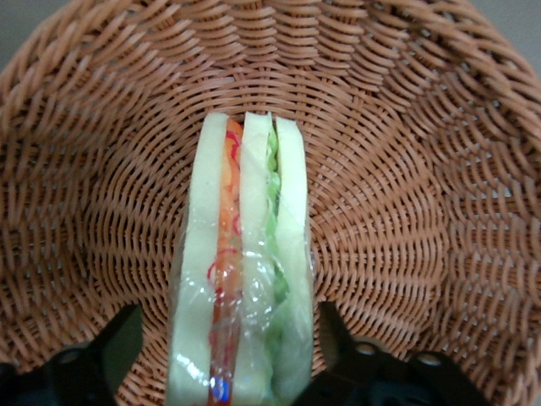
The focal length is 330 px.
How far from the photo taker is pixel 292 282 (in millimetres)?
121

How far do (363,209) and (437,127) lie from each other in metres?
0.057

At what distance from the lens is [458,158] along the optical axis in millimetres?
168

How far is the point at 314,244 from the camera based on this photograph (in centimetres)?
19.6

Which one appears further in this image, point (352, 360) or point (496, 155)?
point (496, 155)

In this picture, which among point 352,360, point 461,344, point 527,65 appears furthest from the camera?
point 461,344

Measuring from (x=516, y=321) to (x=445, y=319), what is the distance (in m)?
0.037

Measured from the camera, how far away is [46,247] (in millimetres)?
180

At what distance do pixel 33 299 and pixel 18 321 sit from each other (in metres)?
0.012

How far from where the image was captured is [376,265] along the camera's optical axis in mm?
195

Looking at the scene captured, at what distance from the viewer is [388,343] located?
205 millimetres

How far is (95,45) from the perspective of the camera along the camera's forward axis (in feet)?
0.467

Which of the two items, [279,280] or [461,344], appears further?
[461,344]

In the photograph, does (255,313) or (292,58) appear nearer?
(255,313)

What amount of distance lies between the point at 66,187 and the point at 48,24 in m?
0.082

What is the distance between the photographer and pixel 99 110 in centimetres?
16.6

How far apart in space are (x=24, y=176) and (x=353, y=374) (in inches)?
6.76

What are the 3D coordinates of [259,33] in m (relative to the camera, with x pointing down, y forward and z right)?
(-0.084, 0.158, -0.006)

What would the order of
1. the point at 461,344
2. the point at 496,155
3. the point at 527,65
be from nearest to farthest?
the point at 527,65 → the point at 496,155 → the point at 461,344

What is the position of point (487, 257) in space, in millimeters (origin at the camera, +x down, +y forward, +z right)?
(27, 175, 115)

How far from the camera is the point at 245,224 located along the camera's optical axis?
0.408ft

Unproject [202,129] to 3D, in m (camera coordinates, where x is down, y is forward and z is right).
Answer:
(-0.036, 0.152, -0.033)
